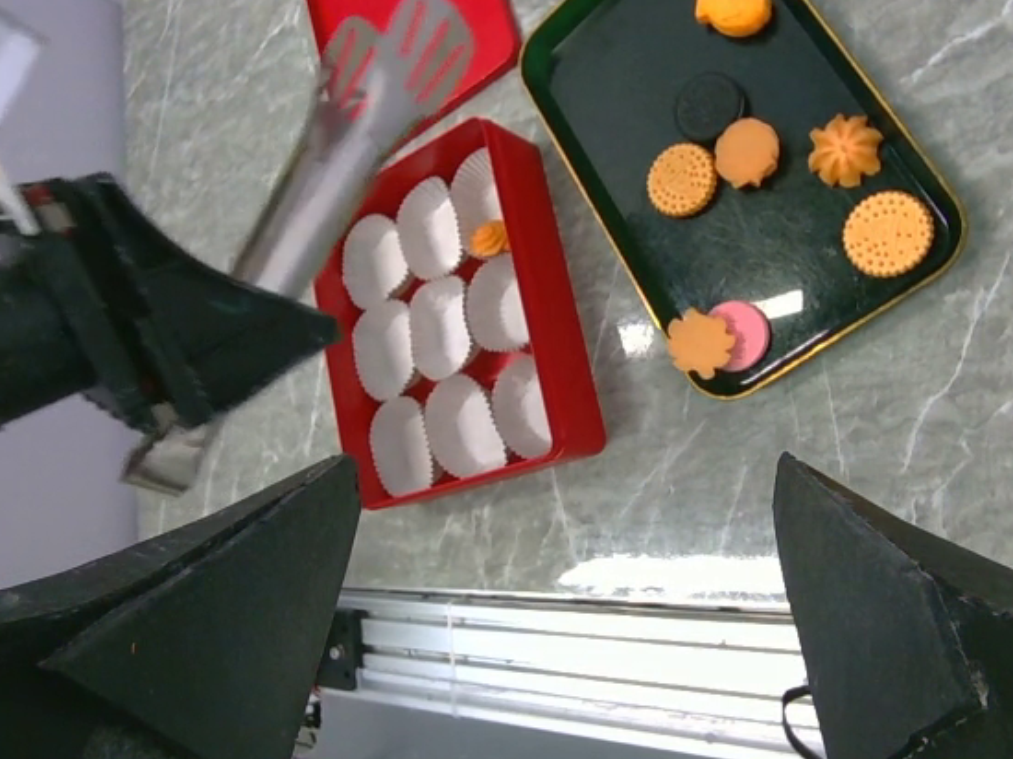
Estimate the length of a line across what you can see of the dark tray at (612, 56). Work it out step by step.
Physical size: about 18.3 cm
Opposite edges: (605, 223), (854, 62)
Size in the image = sqrt((854 - 605)^2 + (223 - 62)^2) = 297 px
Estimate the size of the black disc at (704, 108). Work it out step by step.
Physical size: about 4.6 cm
Opposite edges: (680, 131), (734, 81)
Size in the image = sqrt((734 - 680)^2 + (131 - 81)^2) = 74 px
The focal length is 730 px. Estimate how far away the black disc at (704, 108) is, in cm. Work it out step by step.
Depth = focal length * physical size / size in the image = 730 * 4.6 / 74 = 45.4 cm
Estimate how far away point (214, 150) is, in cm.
77.4
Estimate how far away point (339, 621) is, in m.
0.640
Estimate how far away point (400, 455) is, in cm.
59.3
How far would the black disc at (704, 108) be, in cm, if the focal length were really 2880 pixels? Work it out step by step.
Depth = focal length * physical size / size in the image = 2880 * 4.6 / 74 = 179.0 cm
